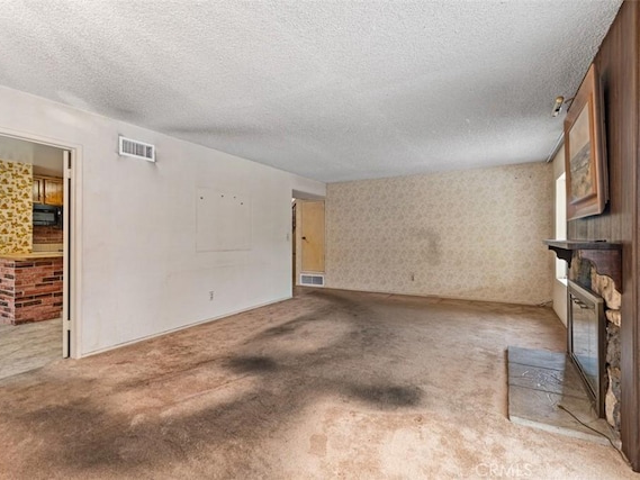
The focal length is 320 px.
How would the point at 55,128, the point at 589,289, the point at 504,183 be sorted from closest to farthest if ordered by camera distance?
the point at 589,289 < the point at 55,128 < the point at 504,183

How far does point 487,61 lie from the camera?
7.58 feet

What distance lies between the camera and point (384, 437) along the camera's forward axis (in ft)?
6.12

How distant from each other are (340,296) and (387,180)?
2.63 metres

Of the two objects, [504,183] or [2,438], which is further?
[504,183]

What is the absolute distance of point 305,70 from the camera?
2.40 meters

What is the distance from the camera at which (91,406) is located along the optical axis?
7.20 ft

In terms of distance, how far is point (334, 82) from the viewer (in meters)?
2.60

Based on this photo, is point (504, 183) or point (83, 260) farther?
point (504, 183)

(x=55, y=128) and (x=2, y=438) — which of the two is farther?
(x=55, y=128)

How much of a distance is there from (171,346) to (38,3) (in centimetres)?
295

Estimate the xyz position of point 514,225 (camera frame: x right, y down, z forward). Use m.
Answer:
(3.41, -0.26, 5.69)

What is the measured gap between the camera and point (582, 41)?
2.09 metres

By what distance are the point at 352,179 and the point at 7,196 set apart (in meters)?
6.04

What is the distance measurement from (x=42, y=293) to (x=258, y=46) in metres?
4.75

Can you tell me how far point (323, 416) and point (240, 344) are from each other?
1648mm

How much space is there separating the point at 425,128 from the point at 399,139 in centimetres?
48

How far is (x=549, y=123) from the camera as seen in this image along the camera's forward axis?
3.59 meters

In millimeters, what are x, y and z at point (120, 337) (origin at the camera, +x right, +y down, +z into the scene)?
(-2125, 1043, 3407)

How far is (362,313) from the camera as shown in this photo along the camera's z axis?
4954 mm

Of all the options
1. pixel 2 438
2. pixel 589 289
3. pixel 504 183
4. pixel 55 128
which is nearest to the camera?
pixel 2 438

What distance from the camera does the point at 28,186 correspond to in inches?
209

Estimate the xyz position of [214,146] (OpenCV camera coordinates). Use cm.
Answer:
(-146, -129, 443)
